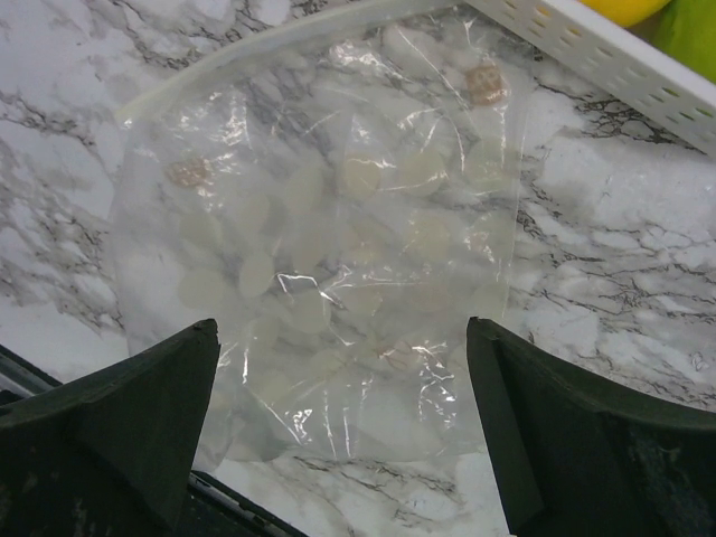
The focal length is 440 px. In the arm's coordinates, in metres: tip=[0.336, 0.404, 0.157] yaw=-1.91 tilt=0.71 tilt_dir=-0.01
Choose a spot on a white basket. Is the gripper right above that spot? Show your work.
White basket: at (618, 47)
Where the gripper would land: (413, 258)
Gap right in the image ≈ 0.088 m
Gap up in the image ≈ 0.094 m
Image right, in the arm's axes = (cos(yaw), sin(yaw)) = (cos(-1.91), sin(-1.91)) = (-0.333, -0.943)
Image up, in the arm's axes = (-sin(yaw), cos(yaw)) = (0.943, -0.333)
Move = gap right × image right + gap up × image up = 0.088 × (-0.333, -0.943) + 0.094 × (0.943, -0.333) = (0.059, -0.114) m
Target = tip + move = (0.336, 0.404) + (0.059, -0.114) = (0.395, 0.290) m
Length of the move = √(0.059² + (-0.114)²) = 0.128 m
Lined up (within 0.02 m)? 0.128 ≥ 0.02, so no
